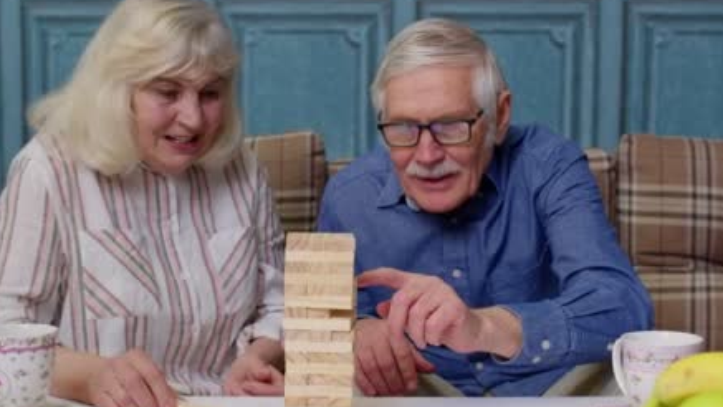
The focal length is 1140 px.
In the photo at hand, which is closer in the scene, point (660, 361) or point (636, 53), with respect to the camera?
point (660, 361)

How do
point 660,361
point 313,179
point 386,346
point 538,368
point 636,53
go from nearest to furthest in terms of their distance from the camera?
1. point 660,361
2. point 386,346
3. point 538,368
4. point 313,179
5. point 636,53

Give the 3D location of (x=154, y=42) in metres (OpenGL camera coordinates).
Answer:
(-0.30, 0.24, -1.68)

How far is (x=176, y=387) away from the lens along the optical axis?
5.78ft

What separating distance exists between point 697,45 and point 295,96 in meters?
1.08

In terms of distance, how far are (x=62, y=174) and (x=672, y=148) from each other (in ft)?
4.69

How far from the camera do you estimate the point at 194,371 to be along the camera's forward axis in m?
1.83

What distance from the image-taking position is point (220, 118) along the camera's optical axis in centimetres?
179

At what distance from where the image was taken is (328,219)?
6.55ft

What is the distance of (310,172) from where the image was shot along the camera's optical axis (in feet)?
8.19

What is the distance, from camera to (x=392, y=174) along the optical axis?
1957 mm

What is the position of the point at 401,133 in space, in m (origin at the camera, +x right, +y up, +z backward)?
(0.06, 0.11, -1.74)

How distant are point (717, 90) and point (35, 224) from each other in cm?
203

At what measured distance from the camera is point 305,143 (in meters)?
2.50

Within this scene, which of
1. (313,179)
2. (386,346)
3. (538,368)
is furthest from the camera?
(313,179)

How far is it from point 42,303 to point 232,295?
1.00 ft

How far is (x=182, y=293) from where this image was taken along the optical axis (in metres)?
1.78

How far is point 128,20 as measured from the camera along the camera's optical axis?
171 centimetres

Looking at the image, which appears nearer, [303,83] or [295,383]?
[295,383]

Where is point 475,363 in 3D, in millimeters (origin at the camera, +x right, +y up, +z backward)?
(189, -264, -1883)

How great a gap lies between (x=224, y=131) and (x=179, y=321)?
0.31m

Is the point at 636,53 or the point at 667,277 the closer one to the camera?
the point at 667,277

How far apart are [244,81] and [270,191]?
3.83 feet
